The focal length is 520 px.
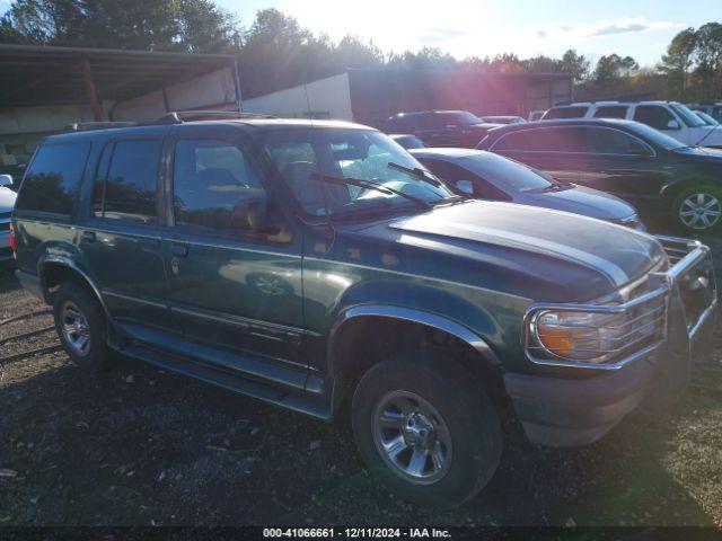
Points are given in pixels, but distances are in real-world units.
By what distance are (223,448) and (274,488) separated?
1.90ft

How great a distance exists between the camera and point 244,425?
3.56 meters

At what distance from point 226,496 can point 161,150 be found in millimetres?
2264

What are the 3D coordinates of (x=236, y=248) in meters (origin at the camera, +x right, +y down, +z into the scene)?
(-0.74, -0.13, 3.09)

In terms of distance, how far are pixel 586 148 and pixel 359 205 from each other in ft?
22.2

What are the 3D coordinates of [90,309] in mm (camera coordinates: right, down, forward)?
(-2209, 318, 4242)

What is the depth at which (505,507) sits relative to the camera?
8.73ft

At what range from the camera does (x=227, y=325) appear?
10.8 feet

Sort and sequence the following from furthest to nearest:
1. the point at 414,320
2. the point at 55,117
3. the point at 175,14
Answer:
the point at 175,14 > the point at 55,117 > the point at 414,320

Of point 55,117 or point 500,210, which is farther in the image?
point 55,117

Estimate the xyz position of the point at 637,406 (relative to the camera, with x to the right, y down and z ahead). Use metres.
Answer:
(1.32, 0.65, 2.47)

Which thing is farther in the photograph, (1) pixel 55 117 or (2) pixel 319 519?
(1) pixel 55 117

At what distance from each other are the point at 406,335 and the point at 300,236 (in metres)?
0.79

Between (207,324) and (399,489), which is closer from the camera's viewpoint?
(399,489)

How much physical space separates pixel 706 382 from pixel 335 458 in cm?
267

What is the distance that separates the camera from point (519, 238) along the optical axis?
8.74 ft

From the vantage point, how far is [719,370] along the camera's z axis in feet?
12.6

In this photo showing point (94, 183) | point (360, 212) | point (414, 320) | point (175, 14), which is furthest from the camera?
point (175, 14)

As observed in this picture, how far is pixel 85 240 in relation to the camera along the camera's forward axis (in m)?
4.06

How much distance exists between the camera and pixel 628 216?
19.5 feet

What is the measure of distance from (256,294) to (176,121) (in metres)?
1.56

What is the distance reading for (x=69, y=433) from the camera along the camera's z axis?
11.9 ft

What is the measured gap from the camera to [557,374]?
2.25 m
